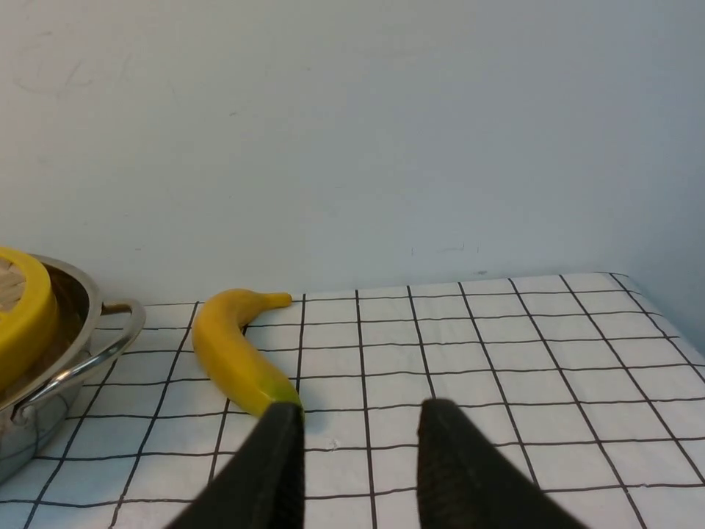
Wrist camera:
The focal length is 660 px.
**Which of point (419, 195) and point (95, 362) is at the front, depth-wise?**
Point (95, 362) sits closer.

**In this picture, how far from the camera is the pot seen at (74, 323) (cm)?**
45.8 cm from the camera.

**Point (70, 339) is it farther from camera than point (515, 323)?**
No.

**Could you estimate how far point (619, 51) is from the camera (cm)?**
Point (619, 51) sits about 55.0 cm away.

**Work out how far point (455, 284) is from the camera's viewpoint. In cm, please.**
About 62.7 cm from the camera.

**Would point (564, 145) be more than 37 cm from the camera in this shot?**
Yes.

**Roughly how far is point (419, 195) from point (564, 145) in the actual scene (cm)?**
approx 12.9 cm

